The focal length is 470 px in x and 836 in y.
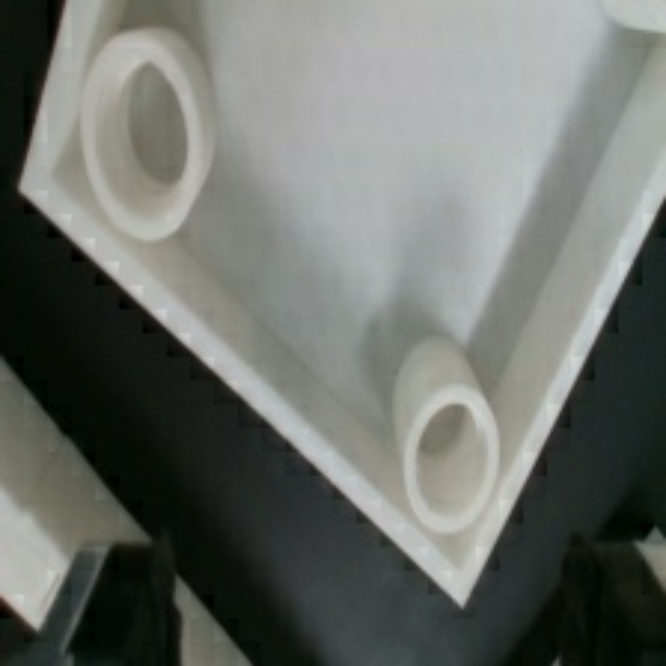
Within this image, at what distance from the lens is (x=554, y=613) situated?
21.2cm

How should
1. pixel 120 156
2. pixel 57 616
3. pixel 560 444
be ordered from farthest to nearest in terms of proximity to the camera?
pixel 560 444 > pixel 120 156 > pixel 57 616

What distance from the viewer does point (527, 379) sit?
16.7cm

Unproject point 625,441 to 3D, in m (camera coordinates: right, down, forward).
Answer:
(0.120, 0.027, 0.196)

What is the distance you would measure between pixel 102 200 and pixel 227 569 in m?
0.10

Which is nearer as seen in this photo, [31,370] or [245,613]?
[31,370]

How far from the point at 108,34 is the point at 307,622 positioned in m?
0.14

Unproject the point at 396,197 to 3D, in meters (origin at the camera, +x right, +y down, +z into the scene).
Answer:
(0.021, -0.026, 0.166)

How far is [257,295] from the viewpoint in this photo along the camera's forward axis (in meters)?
0.17

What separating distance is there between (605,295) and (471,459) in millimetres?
52

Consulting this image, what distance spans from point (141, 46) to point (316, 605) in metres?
0.14

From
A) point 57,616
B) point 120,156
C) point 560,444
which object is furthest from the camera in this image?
point 560,444

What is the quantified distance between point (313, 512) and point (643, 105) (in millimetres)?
145

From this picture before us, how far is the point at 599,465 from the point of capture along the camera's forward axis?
198 millimetres

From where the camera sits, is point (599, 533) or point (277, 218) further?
point (599, 533)

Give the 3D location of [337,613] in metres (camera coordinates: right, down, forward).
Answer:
(0.000, 0.069, 0.201)

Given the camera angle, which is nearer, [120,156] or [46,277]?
[120,156]

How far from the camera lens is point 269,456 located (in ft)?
0.60

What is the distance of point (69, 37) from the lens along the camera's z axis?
0.13 m

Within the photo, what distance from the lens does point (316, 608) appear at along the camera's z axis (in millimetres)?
199

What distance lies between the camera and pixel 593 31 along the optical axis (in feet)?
0.53

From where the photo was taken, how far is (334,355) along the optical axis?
0.576ft

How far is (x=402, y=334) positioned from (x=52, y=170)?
117 millimetres
